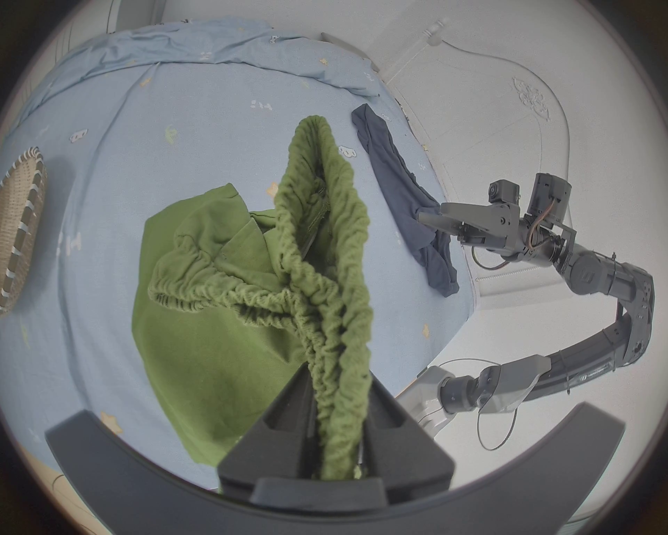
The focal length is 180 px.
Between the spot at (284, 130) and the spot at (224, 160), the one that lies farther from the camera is the spot at (284, 130).
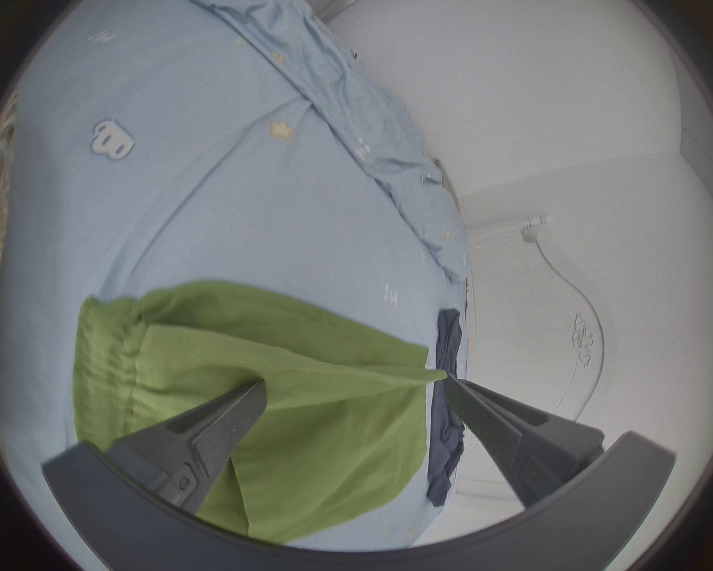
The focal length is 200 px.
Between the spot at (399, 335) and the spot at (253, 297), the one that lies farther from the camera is the spot at (399, 335).
